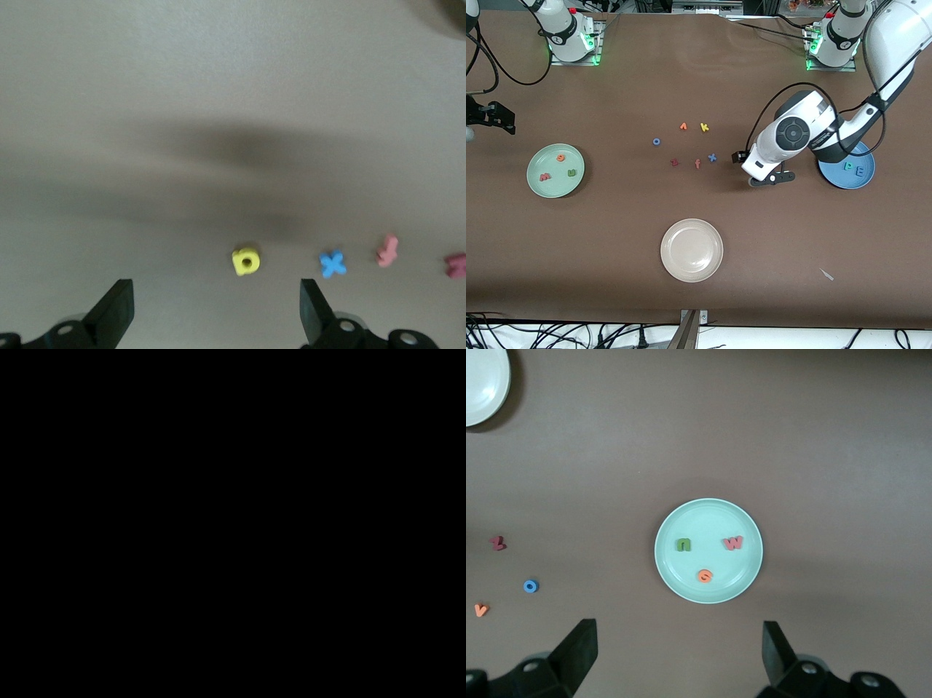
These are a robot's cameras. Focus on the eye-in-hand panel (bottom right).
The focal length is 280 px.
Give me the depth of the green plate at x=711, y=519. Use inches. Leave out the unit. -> 20.7
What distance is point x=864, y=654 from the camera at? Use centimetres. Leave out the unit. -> 56.6
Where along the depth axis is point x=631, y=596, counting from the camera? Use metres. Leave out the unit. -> 0.553
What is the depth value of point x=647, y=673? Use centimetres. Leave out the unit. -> 57.4
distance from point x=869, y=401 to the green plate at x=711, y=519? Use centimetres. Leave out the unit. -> 35.7
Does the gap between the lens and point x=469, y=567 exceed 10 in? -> yes
